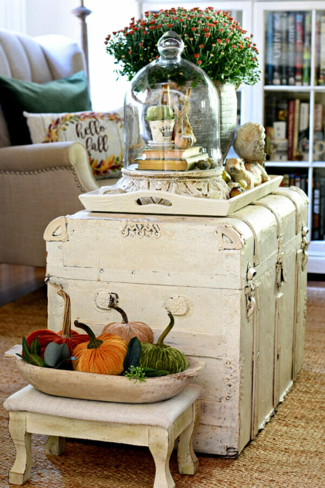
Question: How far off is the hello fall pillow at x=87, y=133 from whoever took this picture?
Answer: about 3.61 m

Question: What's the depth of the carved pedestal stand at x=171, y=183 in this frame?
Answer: about 2.40 m

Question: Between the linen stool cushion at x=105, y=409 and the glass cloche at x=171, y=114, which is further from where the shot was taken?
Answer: the glass cloche

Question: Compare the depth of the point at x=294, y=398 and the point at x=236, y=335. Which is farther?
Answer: the point at x=294, y=398

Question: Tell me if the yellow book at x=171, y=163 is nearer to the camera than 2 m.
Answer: no

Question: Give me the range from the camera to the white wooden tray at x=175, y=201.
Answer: about 2.33 m

